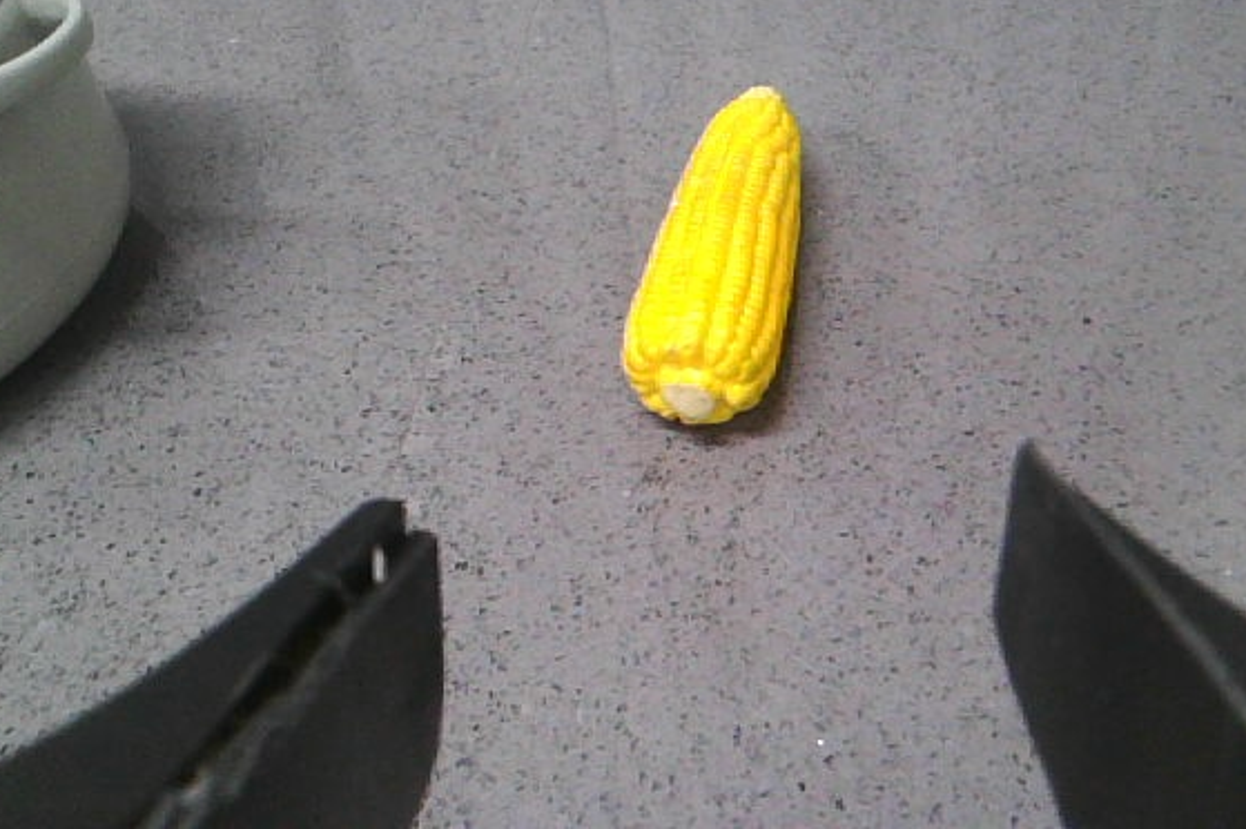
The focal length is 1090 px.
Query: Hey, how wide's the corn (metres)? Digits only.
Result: 0.050
